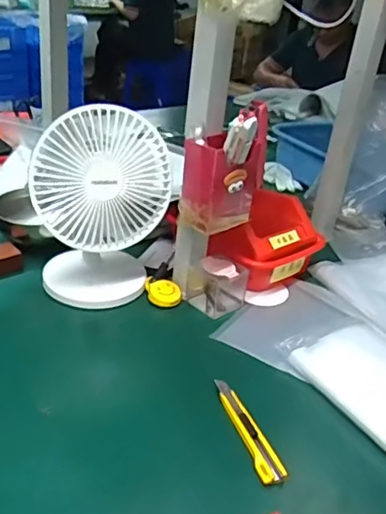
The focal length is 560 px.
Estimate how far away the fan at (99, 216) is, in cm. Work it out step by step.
Edges: (99, 103), (99, 309)
Physical size across the line of sight ≈ 25.3 cm
Size in the image = 309 - 103 = 206 px
Depth = focal length × physical size / size in the image = 560 × 25.3 / 206 = 68.8 cm
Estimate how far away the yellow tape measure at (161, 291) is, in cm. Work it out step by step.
Edges: (146, 293), (181, 293)
Physical size across the line of sight ≈ 4.6 cm
Size in the image = 181 - 146 = 35 px
Depth = focal length × physical size / size in the image = 560 × 4.6 / 35 = 73.6 cm
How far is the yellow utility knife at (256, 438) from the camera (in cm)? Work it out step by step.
Edges: (225, 381), (276, 484)
Physical size across the line of sight ≈ 11.0 cm
Size in the image = √((276 - 225)² + (484 - 381)²) = 115 px
Depth = focal length × physical size / size in the image = 560 × 11.0 / 115 = 53.6 cm
